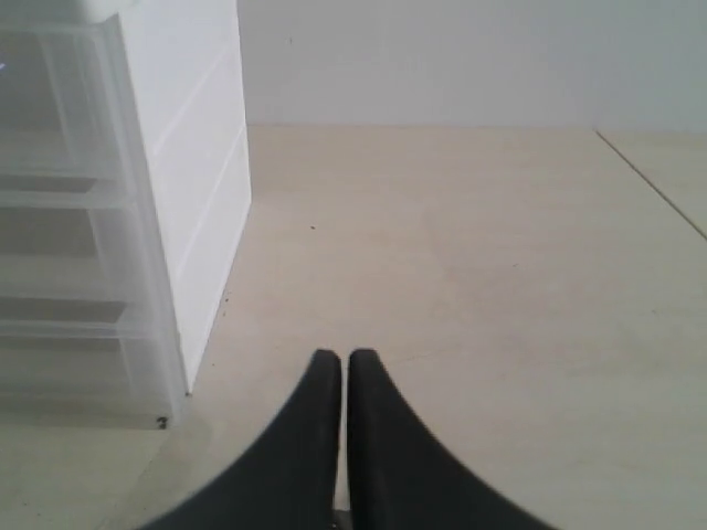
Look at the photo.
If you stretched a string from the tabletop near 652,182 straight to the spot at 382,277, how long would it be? Straight line: 32.6 centimetres.
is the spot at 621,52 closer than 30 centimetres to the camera No
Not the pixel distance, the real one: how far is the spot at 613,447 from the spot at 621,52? Roughly 48.6 centimetres in a straight line.
